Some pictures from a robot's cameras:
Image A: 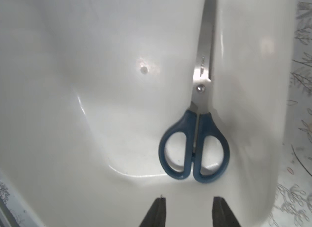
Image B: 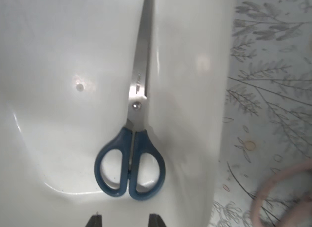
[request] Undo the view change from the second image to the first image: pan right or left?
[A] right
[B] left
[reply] [A] right
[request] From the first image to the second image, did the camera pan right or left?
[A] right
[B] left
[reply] [A] right
